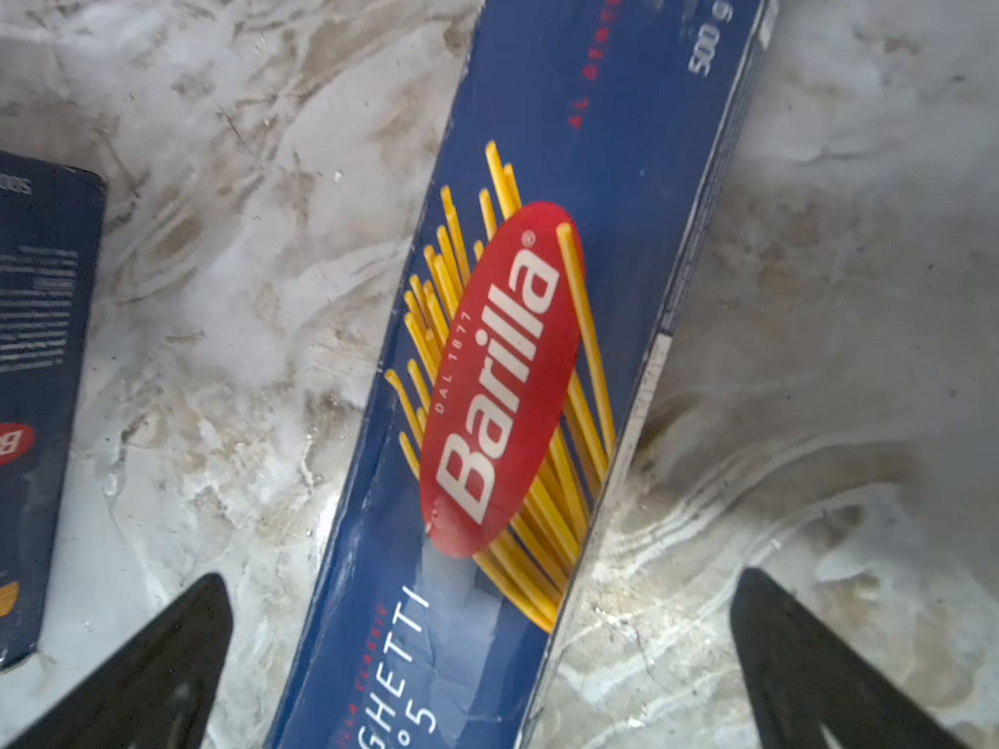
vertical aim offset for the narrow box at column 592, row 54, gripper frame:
Up by 84 millimetres
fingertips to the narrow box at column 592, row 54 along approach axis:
68 millimetres
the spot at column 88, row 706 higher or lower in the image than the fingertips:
Lower
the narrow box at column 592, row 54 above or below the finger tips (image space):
Above
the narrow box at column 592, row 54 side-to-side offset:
Right by 25 millimetres
